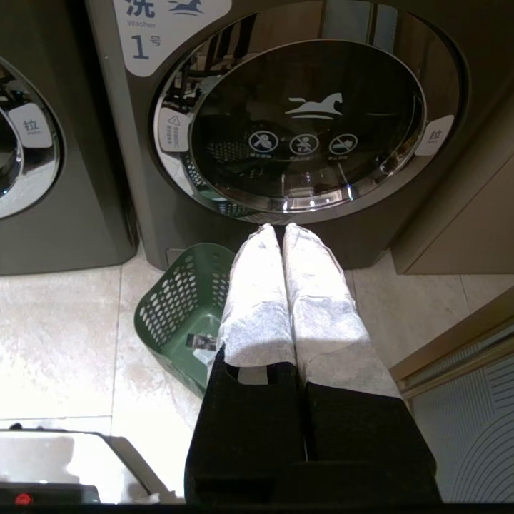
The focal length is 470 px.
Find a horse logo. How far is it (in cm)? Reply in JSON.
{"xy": [315, 109], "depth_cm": 78.4}
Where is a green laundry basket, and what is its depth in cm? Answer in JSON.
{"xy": [178, 309], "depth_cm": 114.5}
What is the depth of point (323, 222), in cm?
106.8
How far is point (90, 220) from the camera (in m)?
1.083
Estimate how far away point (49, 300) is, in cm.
125.7
